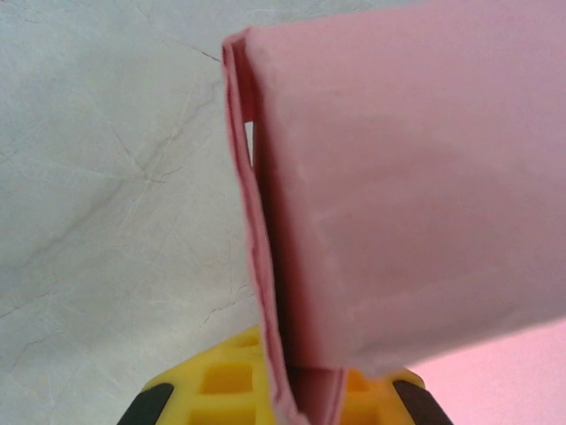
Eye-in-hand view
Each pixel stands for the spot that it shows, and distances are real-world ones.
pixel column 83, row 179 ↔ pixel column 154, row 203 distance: 3.0 cm
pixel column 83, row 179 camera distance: 14.6 cm
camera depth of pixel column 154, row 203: 15.2 cm
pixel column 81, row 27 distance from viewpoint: 15.6 cm
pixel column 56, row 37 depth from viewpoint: 15.3 cm
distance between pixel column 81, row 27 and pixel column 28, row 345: 13.7 cm
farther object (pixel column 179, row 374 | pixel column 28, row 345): pixel column 28, row 345
